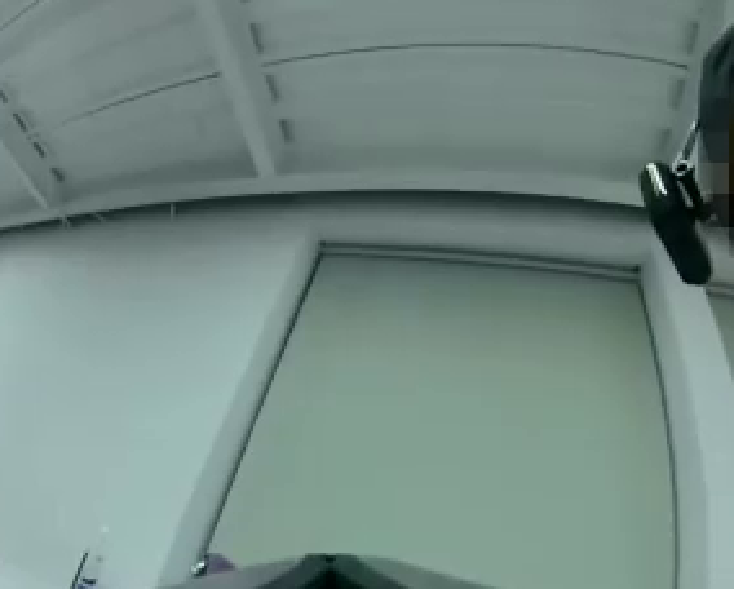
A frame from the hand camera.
[request] How far does the camera sit from the point at [332, 187], in m?
[reply] I'd estimate 1.90 m.
[request] How far is the point at [187, 502] from me, looking through this camera, in m?
[reply] It's 1.02 m away.
[request] From the point at [629, 316], how far is the point at [587, 200], in m?
[reply] Looks like 0.60 m.
[request] Which is the more faraway one, the point at [629, 316] or the point at [91, 308]?
[reply] the point at [91, 308]
[request] depth of the point at [587, 200]
(in m)
[reply] I'd say 1.78 m.
[request] The point at [202, 251] is how far from the camera, in m?
[reply] 1.91 m or so.
